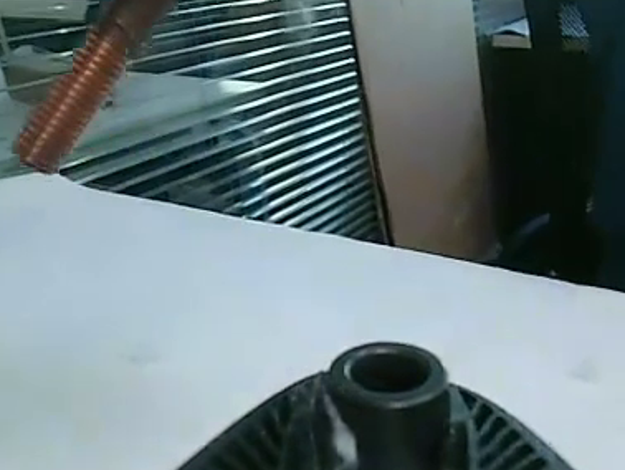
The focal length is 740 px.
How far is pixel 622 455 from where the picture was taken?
1.009ft

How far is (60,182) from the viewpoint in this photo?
2.388 ft

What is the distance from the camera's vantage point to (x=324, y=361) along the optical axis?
402 mm

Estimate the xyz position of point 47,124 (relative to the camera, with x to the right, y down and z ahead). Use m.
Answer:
(-0.047, -0.020, 0.145)

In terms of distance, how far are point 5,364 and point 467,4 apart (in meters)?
1.09

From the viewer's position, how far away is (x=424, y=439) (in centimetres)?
11.0

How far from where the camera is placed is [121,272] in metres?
0.53

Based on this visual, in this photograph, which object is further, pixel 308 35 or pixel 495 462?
pixel 308 35

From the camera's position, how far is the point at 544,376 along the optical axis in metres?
0.37

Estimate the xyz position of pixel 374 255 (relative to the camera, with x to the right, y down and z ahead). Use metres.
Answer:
(0.043, 0.014, 0.524)

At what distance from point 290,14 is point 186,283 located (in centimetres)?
63.1

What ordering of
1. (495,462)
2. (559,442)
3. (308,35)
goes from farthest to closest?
(308,35) → (559,442) → (495,462)

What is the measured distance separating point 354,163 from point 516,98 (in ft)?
1.64

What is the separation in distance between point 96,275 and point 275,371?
7.37 inches

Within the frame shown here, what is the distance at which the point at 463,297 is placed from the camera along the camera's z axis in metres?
0.45

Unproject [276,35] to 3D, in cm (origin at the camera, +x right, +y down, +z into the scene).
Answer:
(-4.5, -26.5, 103.5)

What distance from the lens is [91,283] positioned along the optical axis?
519mm

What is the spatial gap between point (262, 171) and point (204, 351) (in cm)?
64.3

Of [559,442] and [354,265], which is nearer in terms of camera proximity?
[559,442]

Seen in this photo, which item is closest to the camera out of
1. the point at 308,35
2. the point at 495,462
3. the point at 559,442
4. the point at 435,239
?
the point at 495,462

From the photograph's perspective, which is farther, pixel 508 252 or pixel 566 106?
pixel 508 252

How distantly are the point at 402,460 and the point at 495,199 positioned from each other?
140.8 centimetres

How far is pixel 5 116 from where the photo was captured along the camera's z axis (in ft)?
2.81
